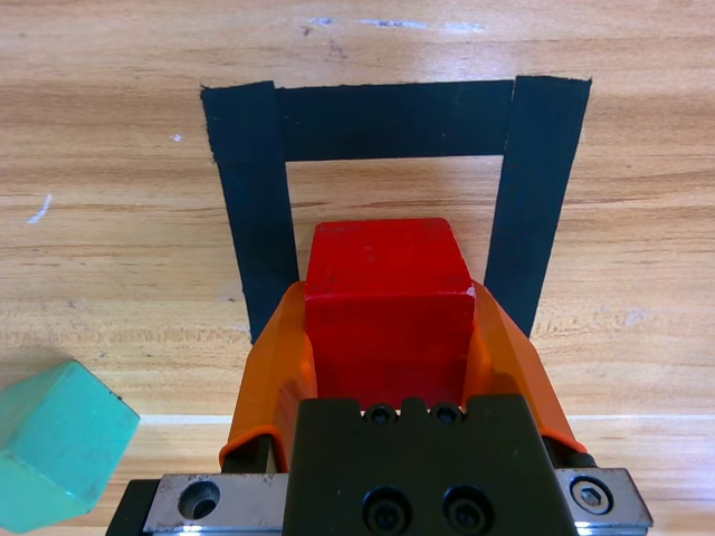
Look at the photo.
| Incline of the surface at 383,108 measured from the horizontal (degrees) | 0 |
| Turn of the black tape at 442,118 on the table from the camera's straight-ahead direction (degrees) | 86 |
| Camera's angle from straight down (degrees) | 32 |
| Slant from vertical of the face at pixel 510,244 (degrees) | 89 |
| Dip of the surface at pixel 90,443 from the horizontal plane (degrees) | 90 |
